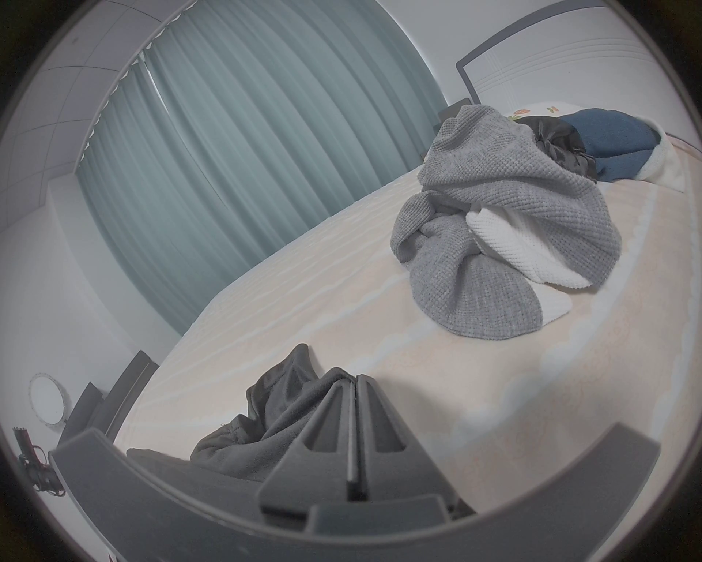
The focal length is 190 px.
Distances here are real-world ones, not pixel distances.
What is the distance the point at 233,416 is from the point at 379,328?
0.186 m

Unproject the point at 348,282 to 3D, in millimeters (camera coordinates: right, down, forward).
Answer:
(-2, 2, 257)

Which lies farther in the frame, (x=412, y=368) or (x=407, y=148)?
(x=407, y=148)

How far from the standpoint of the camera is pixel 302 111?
94.8cm

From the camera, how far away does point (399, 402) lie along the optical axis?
0.332 feet

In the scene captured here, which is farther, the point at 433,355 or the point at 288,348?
the point at 288,348

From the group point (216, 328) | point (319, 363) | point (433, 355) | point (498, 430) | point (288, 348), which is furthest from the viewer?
point (216, 328)

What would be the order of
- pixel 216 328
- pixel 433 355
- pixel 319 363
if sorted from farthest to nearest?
1. pixel 216 328
2. pixel 319 363
3. pixel 433 355

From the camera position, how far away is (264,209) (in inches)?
48.60

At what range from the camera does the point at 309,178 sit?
115.8 cm

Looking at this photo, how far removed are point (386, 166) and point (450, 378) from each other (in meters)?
1.353

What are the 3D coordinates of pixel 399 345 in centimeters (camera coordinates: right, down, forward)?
(3.7, 4.8, 13.5)

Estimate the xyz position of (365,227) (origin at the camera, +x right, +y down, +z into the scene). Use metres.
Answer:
(0.035, -0.129, 0.445)

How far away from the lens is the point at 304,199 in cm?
121.6

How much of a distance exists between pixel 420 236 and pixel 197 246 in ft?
5.995

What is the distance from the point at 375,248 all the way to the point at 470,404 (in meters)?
0.254

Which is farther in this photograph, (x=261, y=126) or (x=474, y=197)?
(x=261, y=126)

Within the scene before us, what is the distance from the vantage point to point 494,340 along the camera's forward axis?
97 millimetres

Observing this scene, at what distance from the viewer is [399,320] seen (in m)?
0.156

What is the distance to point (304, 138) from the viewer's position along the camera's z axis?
103.4cm

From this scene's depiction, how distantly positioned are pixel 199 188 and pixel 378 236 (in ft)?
5.202

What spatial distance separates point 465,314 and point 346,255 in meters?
0.259

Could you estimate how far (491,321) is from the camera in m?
0.102
